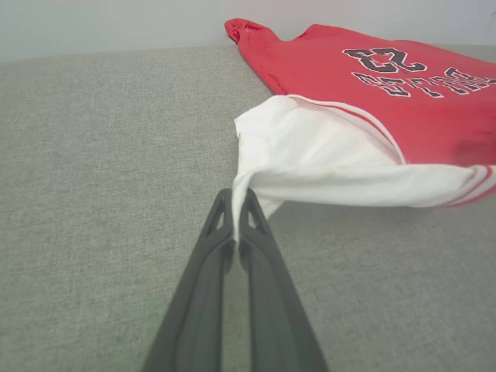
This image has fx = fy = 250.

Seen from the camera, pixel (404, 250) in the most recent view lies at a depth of sixteen centimetres.
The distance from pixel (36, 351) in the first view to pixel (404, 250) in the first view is twenty-one centimetres.
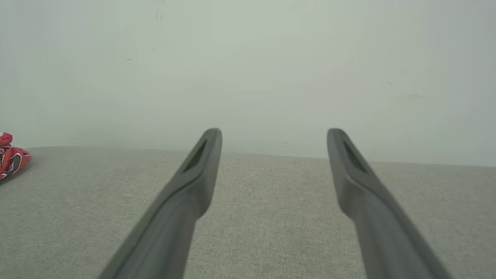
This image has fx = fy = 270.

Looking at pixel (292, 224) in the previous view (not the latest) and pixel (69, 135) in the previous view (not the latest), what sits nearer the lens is pixel (292, 224) in the previous view (not the latest).
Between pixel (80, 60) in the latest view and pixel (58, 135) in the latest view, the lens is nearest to pixel (80, 60) in the latest view.
